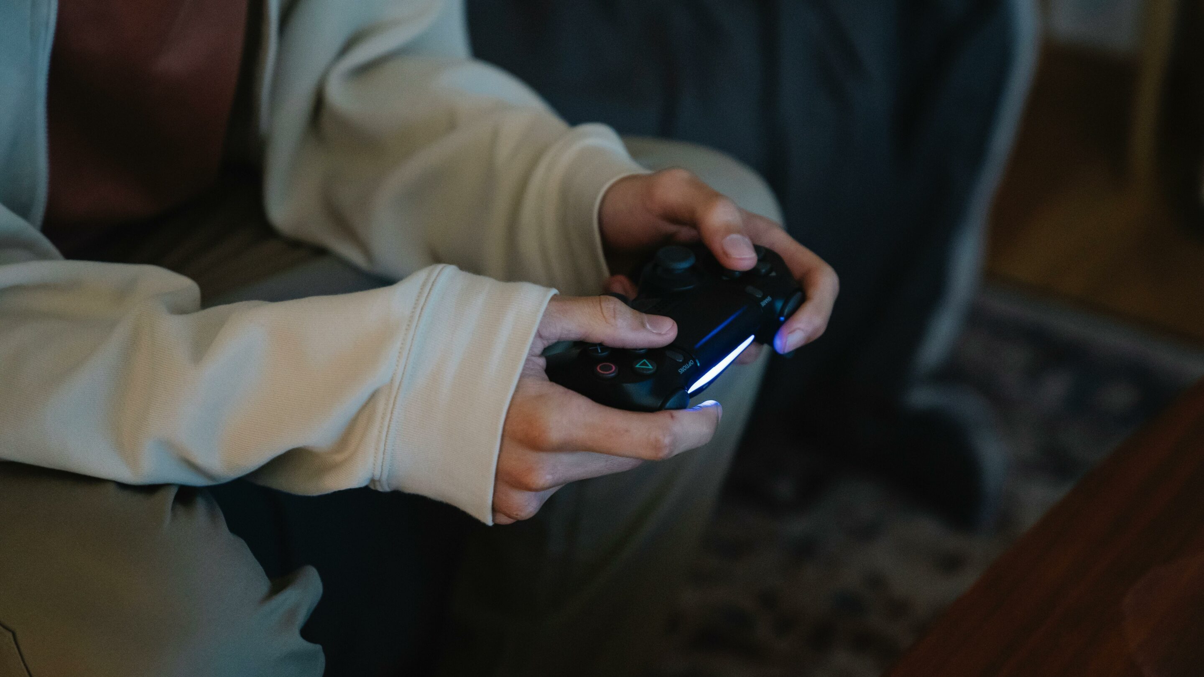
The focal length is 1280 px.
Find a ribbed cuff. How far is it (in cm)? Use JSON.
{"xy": [457, 389], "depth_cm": 60.8}
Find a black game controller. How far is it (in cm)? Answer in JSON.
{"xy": [700, 329], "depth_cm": 65.8}
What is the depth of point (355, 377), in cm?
60.7
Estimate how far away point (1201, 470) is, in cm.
71.4
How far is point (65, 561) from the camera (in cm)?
58.4
